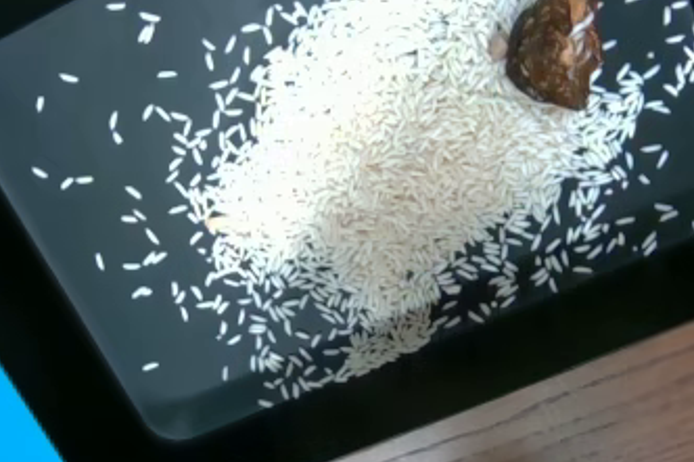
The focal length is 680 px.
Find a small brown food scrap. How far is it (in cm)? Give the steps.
Pixel: (557, 38)
Opposite edges: (517, 21), (601, 52)
Size in pixels = √((601 − 517)² + (52 − 21)²) = 90 px
Real size ≈ 2.8 cm
Distance = focal length × real size / size in pixels = 680 × 2.8 / 90 = 21.2 cm
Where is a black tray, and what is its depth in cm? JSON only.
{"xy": [162, 460], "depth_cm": 27.3}
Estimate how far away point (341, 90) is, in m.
0.233
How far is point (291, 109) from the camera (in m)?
0.236
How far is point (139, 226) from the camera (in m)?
0.251
